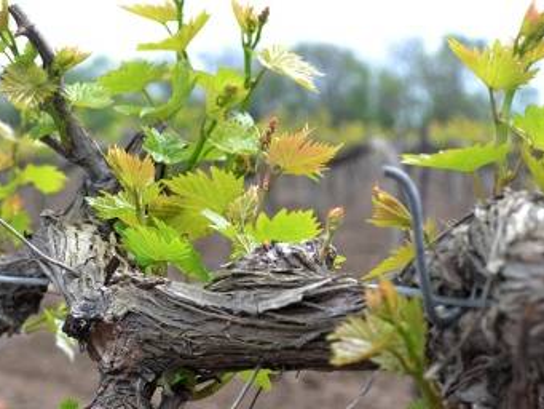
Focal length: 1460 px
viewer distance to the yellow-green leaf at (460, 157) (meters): 0.79
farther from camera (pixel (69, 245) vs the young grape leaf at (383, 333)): pixel (69, 245)
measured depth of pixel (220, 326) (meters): 0.84
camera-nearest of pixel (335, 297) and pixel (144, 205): pixel (335, 297)
